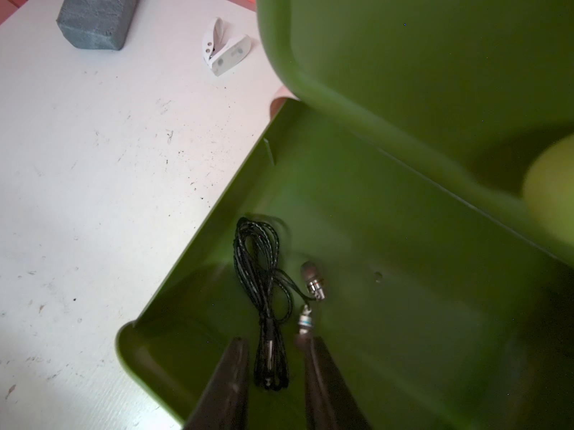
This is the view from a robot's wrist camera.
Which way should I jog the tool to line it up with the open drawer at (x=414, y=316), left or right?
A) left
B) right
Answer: B
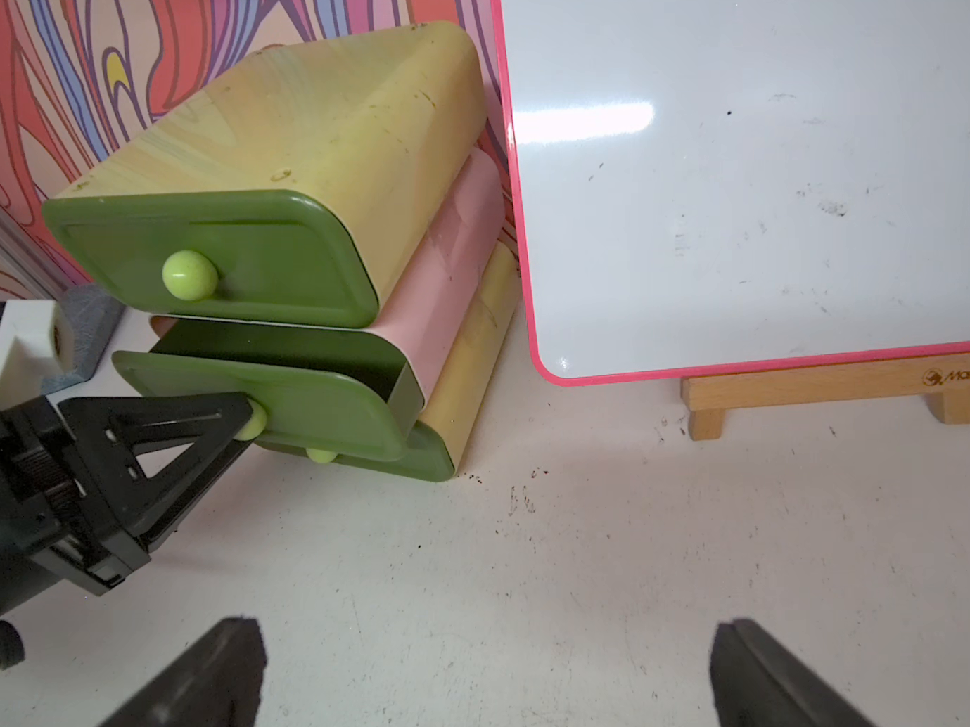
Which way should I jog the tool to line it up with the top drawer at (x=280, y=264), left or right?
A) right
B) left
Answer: B
